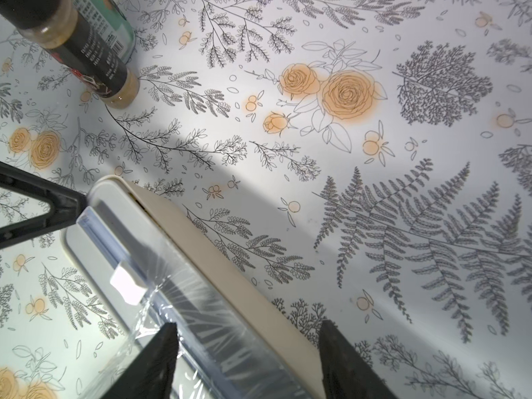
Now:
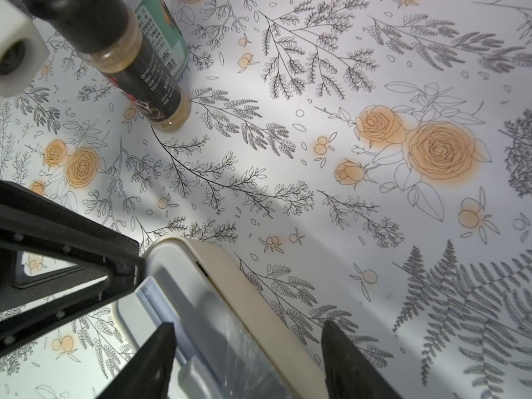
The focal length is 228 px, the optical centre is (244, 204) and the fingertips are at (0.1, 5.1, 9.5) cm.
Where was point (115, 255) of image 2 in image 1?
[55, 188]
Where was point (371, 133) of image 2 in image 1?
[291, 87]
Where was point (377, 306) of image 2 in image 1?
[301, 229]
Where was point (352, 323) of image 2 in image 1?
[281, 247]
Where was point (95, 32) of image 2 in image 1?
[31, 9]
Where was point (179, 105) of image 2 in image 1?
[125, 81]
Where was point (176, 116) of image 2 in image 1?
[124, 91]
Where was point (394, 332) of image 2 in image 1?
[315, 248]
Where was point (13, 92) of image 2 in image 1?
out of view
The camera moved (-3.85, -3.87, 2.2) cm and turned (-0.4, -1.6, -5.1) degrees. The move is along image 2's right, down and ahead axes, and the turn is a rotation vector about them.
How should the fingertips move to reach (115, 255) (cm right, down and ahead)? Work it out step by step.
Match in image 1: (55, 188)
Lens distortion: small
With the camera's turn undone = (55, 188) rotated by (0.4, 1.6, 5.1) degrees = (68, 171)
Shift in y = 171 - 255 = -84 px
Pixels from centre = 171 - 204 = -33 px
Depth = (focal length * move down - pixels from centre * move ahead) / shift = (228 * (-3.87) - (-33) * 2.2) / (-84) = (-882.36 - (-72.6)) / (-84) = -809.76 / (-84) = 9.6 cm
Right of the camera ≈ -5.5 cm
Down from the camera ≈ 2.0 cm
From the fingertips = (right, down, depth) - fingertips = (-5.5, 2.0, 9.6) - (0.1, 5.1, 9.5) = (-5.6, -3.1, 0.1) cm
Is that point where the fingertips would close? no
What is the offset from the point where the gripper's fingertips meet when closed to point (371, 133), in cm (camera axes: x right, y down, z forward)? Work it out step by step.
Match in image 1: (291, 87)
Lens distortion: small
With the camera's turn undone = (291, 87) rotated by (0.4, 1.6, 5.1) degrees = (308, 89)
Shift in x = 308 - 371 = -63 px
Pixels from centre = 308 - 244 = 64 px
Depth = (focal length * move right - pixels from centre * move ahead) / shift = (228 * (-3.85) - 64 * 2.2) / (-63) = (-877.8 - 140.8) / (-63) = -1018.6 / (-63) = 16.2 cm
Right of the camera ≈ 9.0 cm
Down from the camera ≈ -4.7 cm
From the fingertips = (right, down, depth) - fingertips = (9.0, -4.7, 16.2) - (0.1, 5.1, 9.5) = (8.9, -9.8, 6.7) cm
Is that point where the fingertips would close? no
